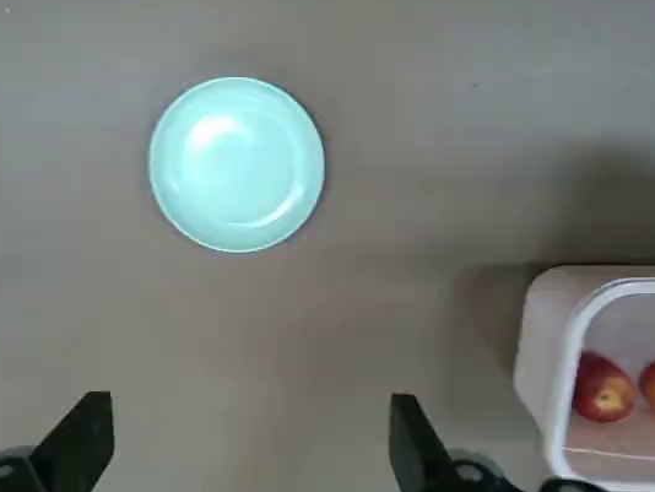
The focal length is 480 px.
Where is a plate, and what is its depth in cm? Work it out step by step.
Pixel: (237, 162)
Endpoints: (173, 102), (299, 227)
Span in the image = sqrt((299 - 173)**2 + (227 - 102)**2) = 177 px
Real span ~ 20.3 cm
Distance from the camera = focal length * real span / span in the image = 480 * 20.3 / 177 = 55.1 cm
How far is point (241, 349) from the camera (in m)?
0.623
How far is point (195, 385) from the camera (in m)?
0.635
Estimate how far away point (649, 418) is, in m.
0.607
